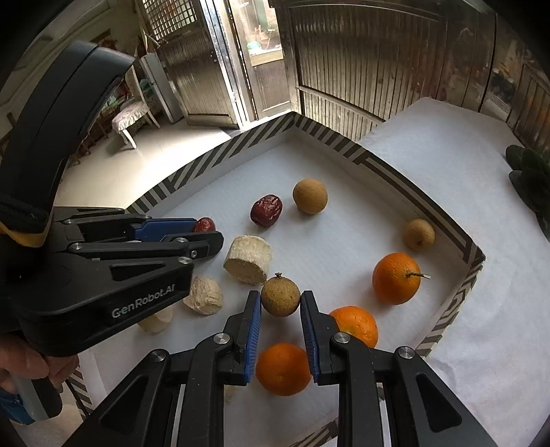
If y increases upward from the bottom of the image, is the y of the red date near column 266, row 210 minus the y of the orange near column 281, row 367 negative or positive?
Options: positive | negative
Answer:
positive
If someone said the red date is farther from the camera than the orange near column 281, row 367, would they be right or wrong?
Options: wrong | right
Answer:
right
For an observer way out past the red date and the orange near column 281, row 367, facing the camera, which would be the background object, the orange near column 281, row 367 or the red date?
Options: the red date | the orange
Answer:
the orange
